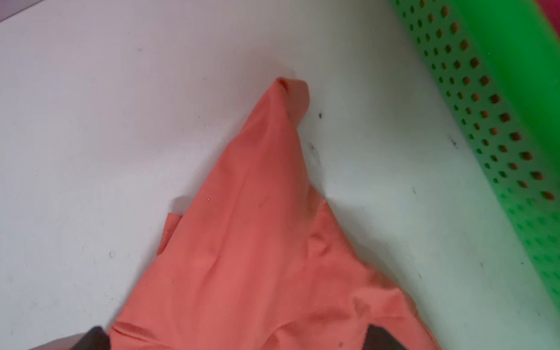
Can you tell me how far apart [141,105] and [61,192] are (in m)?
0.078

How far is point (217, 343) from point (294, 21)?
18.7 centimetres

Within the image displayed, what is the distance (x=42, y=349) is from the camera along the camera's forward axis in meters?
0.179

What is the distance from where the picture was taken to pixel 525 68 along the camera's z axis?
0.086m

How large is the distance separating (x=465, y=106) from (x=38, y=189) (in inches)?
9.97

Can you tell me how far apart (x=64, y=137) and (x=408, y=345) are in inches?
9.33

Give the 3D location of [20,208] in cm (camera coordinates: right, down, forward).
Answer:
(-17.9, 2.2, 18.5)

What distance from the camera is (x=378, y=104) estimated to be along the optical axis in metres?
0.184

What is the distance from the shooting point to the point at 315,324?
0.175m

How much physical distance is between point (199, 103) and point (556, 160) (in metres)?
0.160

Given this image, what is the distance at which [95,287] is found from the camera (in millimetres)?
180

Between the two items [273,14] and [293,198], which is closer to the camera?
[293,198]

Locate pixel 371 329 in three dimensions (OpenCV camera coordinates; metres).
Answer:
(0.026, 0.043, 0.097)

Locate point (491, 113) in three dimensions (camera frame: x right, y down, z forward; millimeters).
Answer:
(81, -23, 133)

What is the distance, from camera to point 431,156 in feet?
0.596

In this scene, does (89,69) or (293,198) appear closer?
(293,198)

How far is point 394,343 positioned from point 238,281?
4.00 inches

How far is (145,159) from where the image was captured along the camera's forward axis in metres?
0.185

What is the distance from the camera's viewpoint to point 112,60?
19.0cm

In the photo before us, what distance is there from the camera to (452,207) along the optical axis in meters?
0.179
